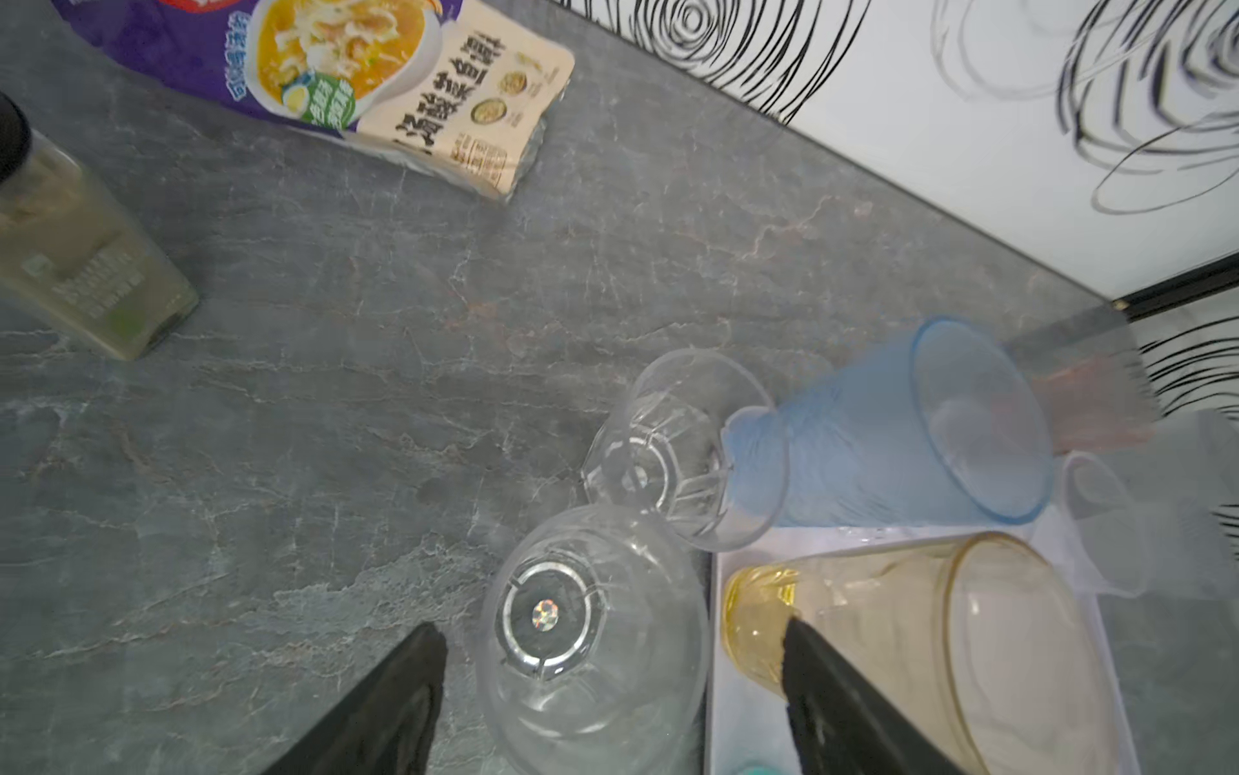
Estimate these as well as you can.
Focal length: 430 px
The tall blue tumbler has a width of 0.075 metres.
